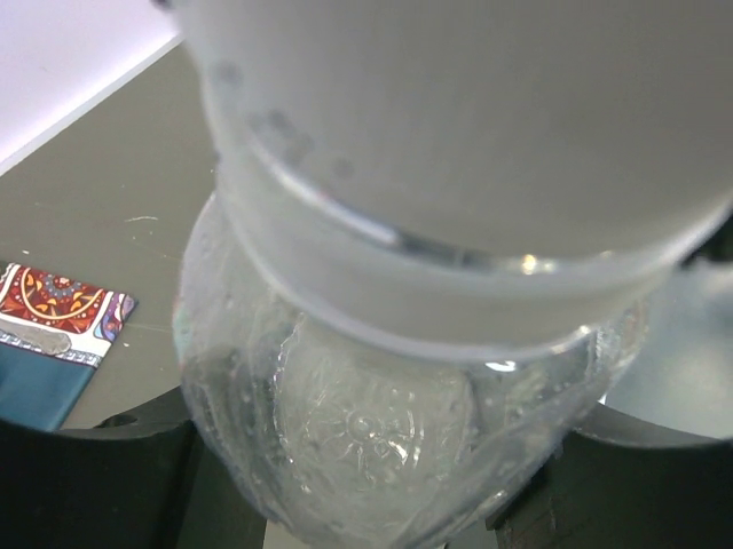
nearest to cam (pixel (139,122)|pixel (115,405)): Pixel (115,405)
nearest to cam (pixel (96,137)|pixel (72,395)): Pixel (72,395)
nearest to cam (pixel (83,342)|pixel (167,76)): Pixel (83,342)
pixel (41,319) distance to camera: 50.1 centimeters
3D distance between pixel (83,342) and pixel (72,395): 5.9 centimeters
